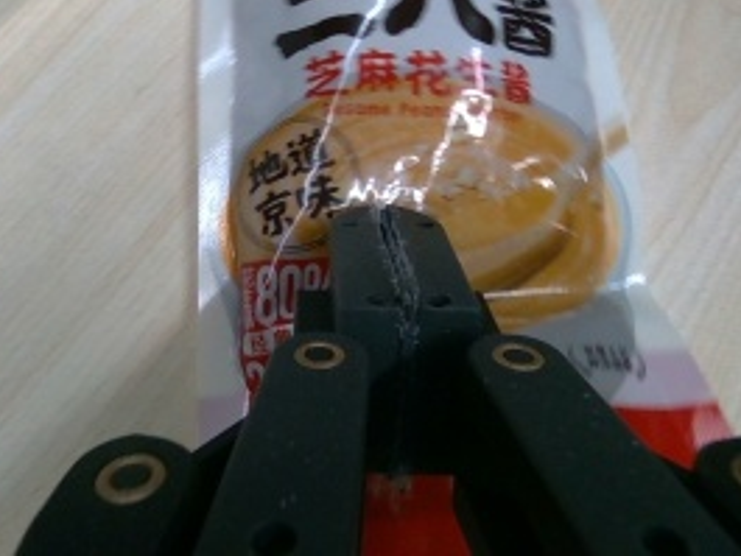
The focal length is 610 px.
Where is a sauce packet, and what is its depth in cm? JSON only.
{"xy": [412, 85], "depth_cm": 11.2}
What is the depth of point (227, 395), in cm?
11.1
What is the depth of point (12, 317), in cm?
10.8
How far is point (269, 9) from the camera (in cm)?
12.1
